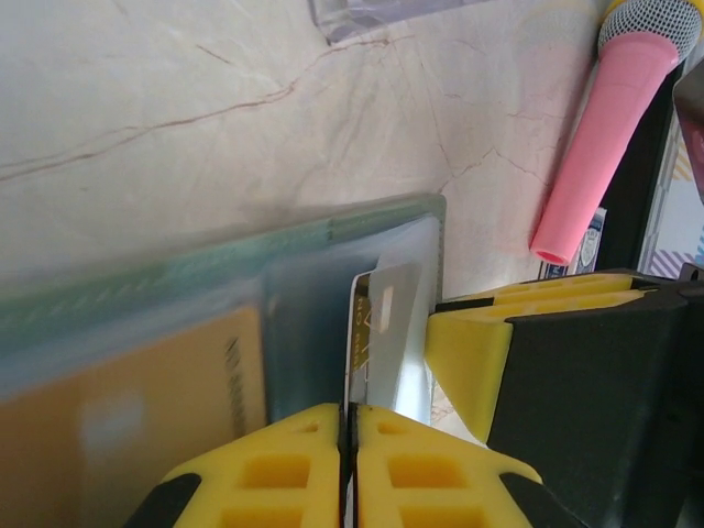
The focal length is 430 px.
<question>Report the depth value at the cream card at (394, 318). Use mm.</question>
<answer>It's roughly 124 mm from the lens.</answer>
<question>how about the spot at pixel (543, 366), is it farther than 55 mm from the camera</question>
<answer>yep</answer>
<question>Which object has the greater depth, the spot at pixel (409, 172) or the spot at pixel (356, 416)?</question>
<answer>It would be the spot at pixel (409, 172).</answer>
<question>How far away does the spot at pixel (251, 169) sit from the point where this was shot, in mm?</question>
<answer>Maybe 87 mm.</answer>
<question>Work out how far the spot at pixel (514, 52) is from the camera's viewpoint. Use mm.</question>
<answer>Somewhere near 173 mm.</answer>
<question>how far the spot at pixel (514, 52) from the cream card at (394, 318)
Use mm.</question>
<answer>Straight line: 125 mm.</answer>
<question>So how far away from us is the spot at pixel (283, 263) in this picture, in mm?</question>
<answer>Somewhere near 98 mm.</answer>
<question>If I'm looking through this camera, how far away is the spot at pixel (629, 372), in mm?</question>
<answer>The depth is 98 mm.</answer>
